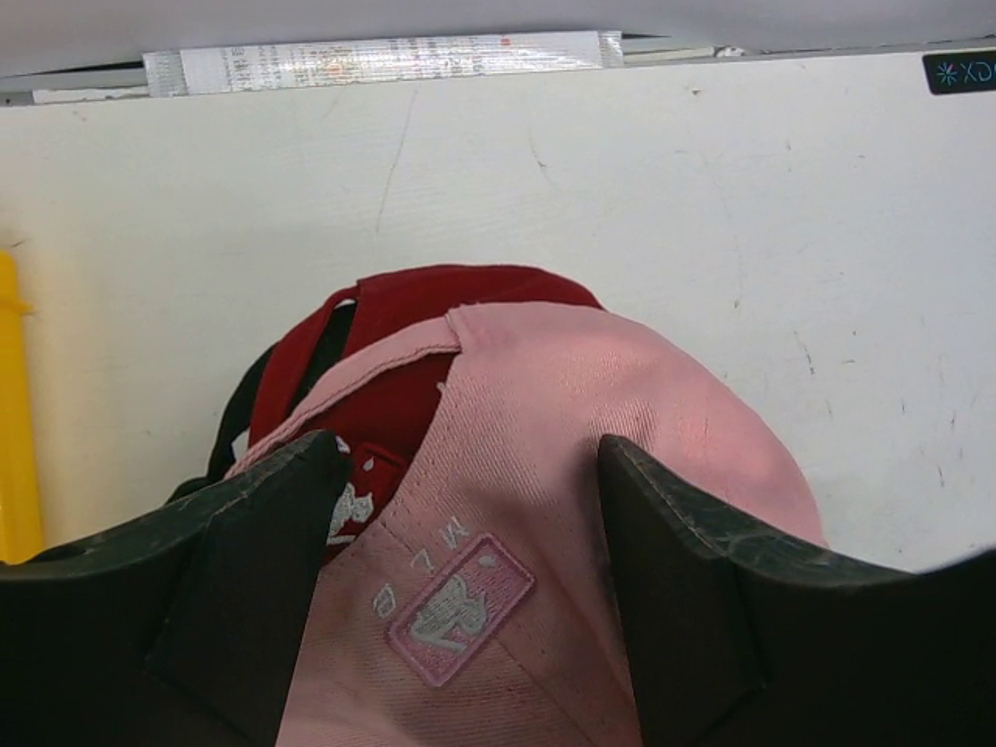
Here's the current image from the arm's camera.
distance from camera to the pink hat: 142 millimetres
